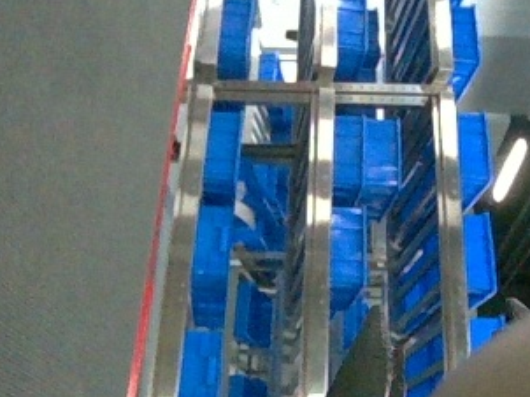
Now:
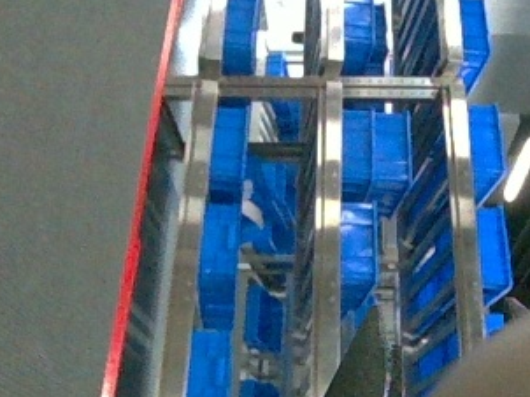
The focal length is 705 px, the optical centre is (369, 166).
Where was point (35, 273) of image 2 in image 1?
[75, 308]
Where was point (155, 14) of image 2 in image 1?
[168, 64]
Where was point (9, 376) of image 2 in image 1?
[56, 396]
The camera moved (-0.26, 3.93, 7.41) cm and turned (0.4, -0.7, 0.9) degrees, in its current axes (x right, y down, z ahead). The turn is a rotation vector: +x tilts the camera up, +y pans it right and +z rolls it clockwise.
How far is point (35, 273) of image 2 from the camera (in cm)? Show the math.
Match in image 1: (75, 308)
Lens distortion: small
Without the rotation = (75, 308) rotated by (-0.4, 0.7, -0.9) degrees = (87, 317)
Disparity in x = 87 - 35 = 52 px
Pixels from centre = 87 - 369 = -282 px
Depth = (focal length × move right - pixels from centre × move ahead) / disparity = (705 × (-0.26) - (-282) × 7.41) / 52 = (-183.3 - (-2089.62)) / 52 = 1906.32 / 52 = 36.7 cm
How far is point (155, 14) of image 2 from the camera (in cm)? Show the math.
Match in image 1: (168, 64)
Lens distortion: small
Without the rotation = (168, 64) rotated by (-0.4, 0.7, -0.9) degrees = (176, 72)
Disparity in y = 72 - 14 = 58 px
Pixels from centre = 72 - 166 = -94 px
Depth = (focal length × move down - pixels from centre × move ahead) / disparity = (705 × 3.93 - (-94) × 7.41) / 58 = (2770.65 - (-696.54)) / 58 = 3467.19 / 58 = 59.8 cm
